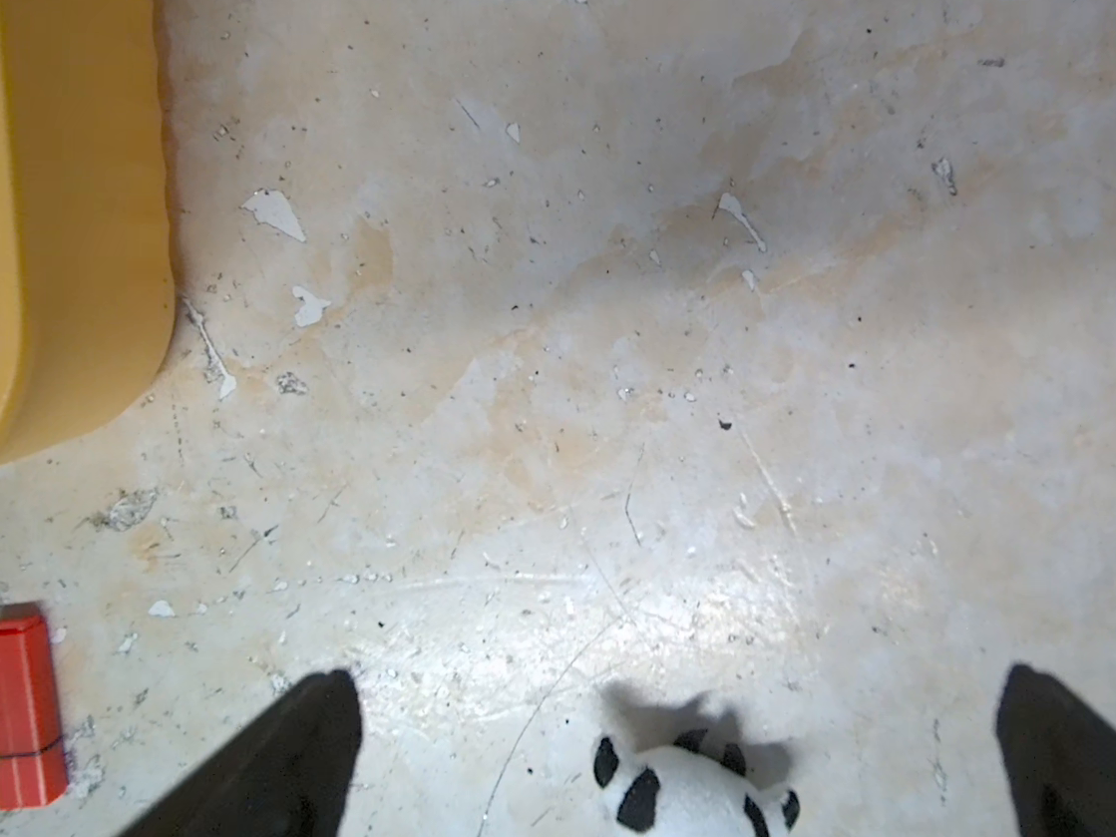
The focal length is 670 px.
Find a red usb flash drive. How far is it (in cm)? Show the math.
Location: (14, 640)
Opposite edges: (9, 618), (35, 808)
Size in pixels = √((35 − 9)² + (808 − 618)²) = 192 px
Real size ≈ 5.7 cm
Distance from the camera = focal length × real size ÷ size in pixels = 670 × 5.7 ÷ 192 = 19.9 cm
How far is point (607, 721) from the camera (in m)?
0.22
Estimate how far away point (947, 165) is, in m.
0.20
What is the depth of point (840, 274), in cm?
20.7
